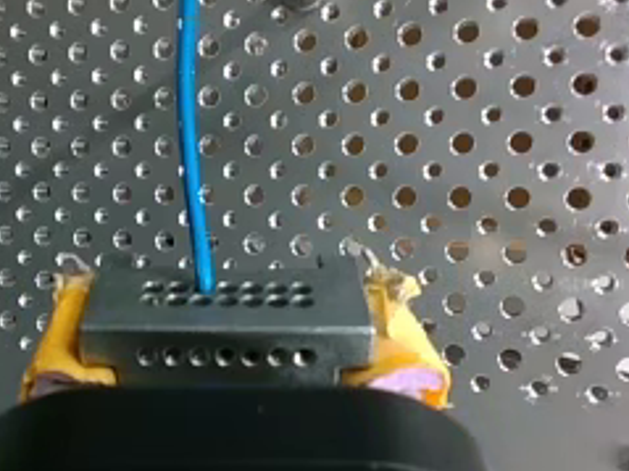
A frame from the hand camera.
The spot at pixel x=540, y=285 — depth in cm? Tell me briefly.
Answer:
Somewhere near 32.0 cm.
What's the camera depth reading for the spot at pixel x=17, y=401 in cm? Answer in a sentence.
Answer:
That's 38.0 cm.
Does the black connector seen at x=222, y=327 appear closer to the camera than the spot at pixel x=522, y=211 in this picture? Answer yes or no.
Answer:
Yes.
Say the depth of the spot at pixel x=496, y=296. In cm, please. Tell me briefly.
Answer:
Estimated at 32.2 cm.
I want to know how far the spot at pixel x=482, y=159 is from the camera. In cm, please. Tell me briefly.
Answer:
Approximately 31.9 cm.
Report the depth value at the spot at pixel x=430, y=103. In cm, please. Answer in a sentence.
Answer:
The depth is 32.3 cm.
